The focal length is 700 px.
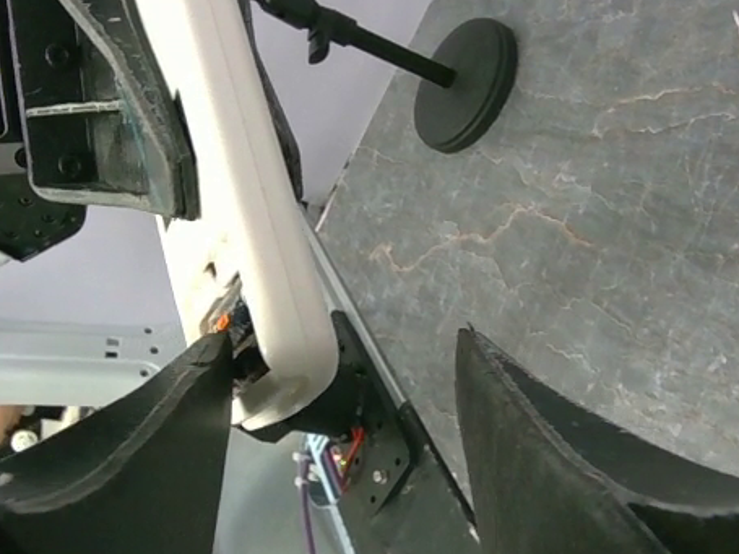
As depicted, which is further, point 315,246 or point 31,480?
point 315,246

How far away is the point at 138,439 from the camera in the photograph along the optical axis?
8.7 cm

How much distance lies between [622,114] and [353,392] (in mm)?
299

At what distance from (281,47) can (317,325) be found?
2.160ft

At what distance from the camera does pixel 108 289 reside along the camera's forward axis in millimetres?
813

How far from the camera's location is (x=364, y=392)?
23.12 inches

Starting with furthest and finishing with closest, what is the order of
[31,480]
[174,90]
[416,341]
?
[416,341] > [174,90] > [31,480]

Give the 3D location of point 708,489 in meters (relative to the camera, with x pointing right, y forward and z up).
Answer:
(0.032, 0.068, -0.020)

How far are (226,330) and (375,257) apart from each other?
19.90 inches

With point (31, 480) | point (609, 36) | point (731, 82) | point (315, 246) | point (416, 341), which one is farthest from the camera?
point (315, 246)

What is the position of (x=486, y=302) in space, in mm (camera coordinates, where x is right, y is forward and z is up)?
(83, 504, -18)

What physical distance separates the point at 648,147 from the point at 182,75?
1.118 feet

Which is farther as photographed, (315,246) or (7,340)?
(315,246)

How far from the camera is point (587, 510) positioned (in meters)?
0.063

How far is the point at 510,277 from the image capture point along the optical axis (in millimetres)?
488

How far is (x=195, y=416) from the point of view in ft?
0.345

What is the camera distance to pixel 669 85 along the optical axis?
41.3cm

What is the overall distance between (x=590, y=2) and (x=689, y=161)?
0.536 ft

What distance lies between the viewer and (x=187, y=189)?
140mm

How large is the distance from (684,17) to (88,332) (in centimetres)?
44.2

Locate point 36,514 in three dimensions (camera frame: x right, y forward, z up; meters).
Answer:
(-0.026, 0.053, -0.018)

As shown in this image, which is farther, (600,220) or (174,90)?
(600,220)

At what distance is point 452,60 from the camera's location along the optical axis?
0.594m
